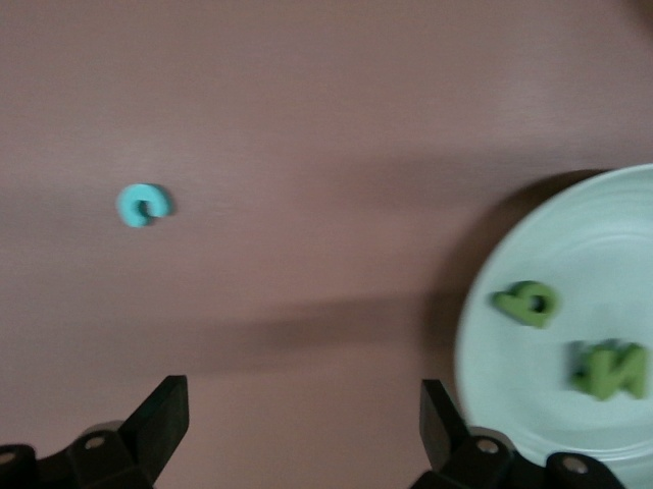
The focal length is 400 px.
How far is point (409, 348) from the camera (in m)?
0.240
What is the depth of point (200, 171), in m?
0.222
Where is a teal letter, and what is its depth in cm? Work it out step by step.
Position in the image: (143, 204)
Opposite edges: (119, 213), (168, 192)
Size in pixels = √((168 - 119)² + (213 - 192)²) = 53 px
Actual size ≈ 2.9 cm
Distance = focal length · actual size / size in pixels = 400 · 2.9 / 53 = 21.9 cm
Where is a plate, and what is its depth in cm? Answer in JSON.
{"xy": [612, 245], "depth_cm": 22.4}
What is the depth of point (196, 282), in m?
0.233
